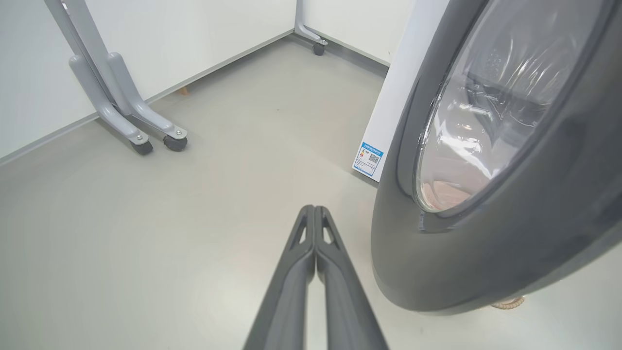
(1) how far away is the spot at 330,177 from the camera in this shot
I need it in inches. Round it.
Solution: 27 inches.
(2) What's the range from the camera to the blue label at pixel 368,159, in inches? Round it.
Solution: The depth is 26 inches.
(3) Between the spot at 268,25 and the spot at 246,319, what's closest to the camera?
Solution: Going with the spot at 246,319.
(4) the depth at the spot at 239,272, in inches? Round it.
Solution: Maybe 20 inches.
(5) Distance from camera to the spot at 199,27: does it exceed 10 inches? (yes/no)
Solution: Yes.
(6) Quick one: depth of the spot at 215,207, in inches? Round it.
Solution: The depth is 22 inches.
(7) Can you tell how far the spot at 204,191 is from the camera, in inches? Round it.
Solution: Roughly 23 inches from the viewpoint.
